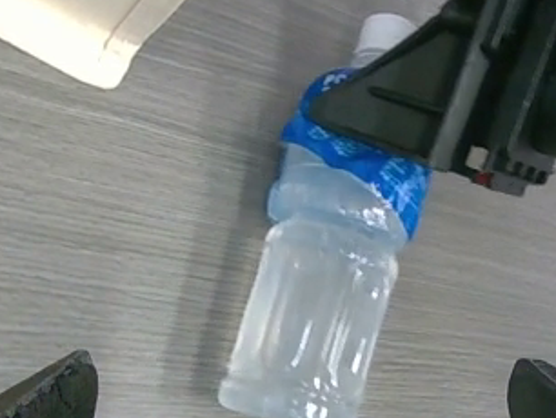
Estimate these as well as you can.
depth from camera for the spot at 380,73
Approx. 32.2 cm

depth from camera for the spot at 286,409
Approx. 31.7 cm

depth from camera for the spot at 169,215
Approx. 34.8 cm

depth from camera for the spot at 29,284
Approx. 30.7 cm

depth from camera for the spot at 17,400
Approx. 11.6 cm

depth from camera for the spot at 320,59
Approx. 41.7 cm

